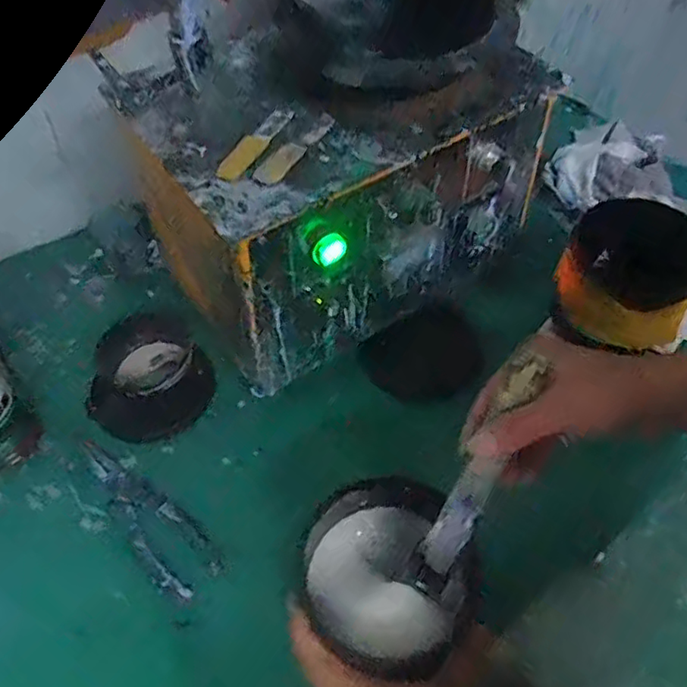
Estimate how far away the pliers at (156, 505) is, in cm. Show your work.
Opposite edges: (85, 441), (192, 596)
Actual size across the view ≈ 16.5 cm
Size in pixels = √((192 − 85)² + (596 − 441)²) = 188 px
Focal length ≈ 610 px
Distance from the camera = focal length × actual size / size in pixels = 610 × 16.5 / 188 = 53.5 cm
